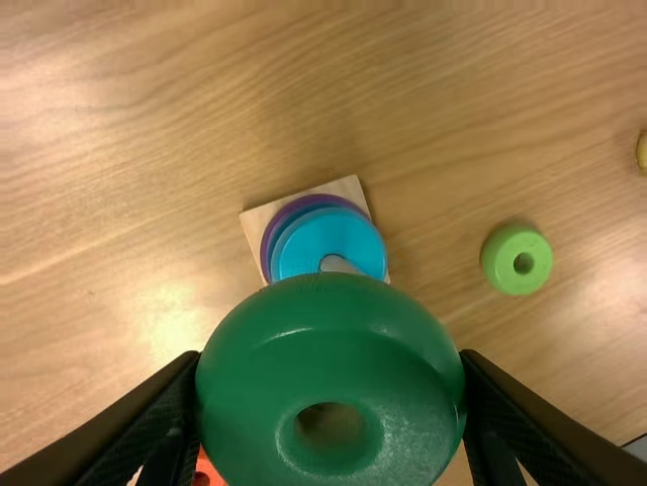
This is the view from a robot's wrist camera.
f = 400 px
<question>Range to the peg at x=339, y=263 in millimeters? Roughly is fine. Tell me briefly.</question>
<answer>Roughly 197 millimetres.</answer>
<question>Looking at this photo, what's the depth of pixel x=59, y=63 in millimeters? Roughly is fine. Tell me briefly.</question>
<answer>245 millimetres or so.</answer>
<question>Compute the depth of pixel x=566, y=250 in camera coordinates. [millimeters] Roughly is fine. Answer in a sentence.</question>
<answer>I'd say 323 millimetres.</answer>
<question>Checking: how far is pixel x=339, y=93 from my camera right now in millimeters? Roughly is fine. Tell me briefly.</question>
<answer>Roughly 276 millimetres from the viewpoint.</answer>
